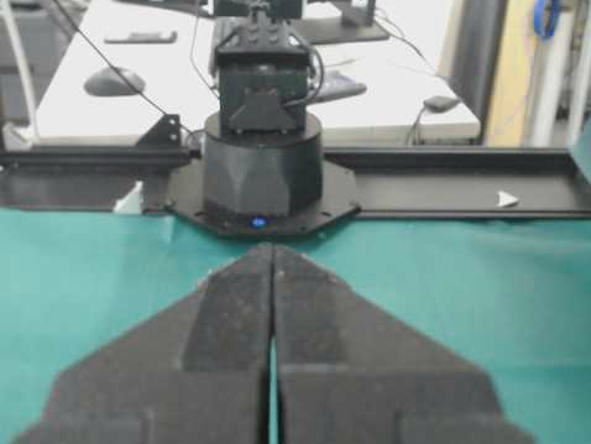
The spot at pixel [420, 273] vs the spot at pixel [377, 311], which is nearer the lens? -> Closer: the spot at pixel [377, 311]
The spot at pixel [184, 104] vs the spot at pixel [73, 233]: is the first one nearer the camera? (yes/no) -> No.
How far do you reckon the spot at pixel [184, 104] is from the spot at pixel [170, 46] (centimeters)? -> 31.6 centimeters
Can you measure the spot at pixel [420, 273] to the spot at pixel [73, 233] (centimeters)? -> I get 33.7 centimeters.
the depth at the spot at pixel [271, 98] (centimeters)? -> 73.0 centimeters.
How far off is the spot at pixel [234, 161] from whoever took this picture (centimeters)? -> Depth: 75.7 centimeters.
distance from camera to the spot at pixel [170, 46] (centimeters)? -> Roughly 143.3 centimeters.
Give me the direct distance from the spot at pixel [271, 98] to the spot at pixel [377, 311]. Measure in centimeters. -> Approximately 62.8 centimeters.
